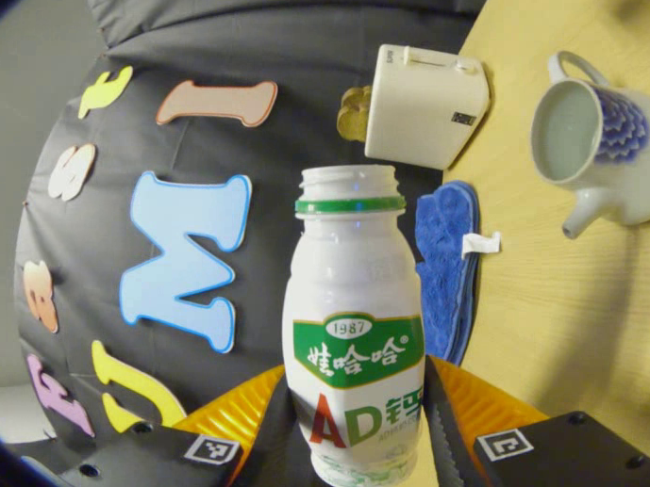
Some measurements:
What is the distance between the camera and the blue cloth seen at <446, 267>, in cm? Just the number.

39.9

Estimate the extra distance from the camera to the spot at <168, 291> compared with the white toaster seen at <424, 107>. Report lengths in cm. Just the number.

20.7

need distance the white toaster seen at <424, 107> to the blue cloth seen at <446, 267>
Report lengths in cm. Just the number.

26.1

Judge whether the spot at <343, 309> lies more than 20 cm away from the camera. Yes or no?

no

At what distance from the camera does the spot at <133, 103> appear, in cm? Just the number.

64.9

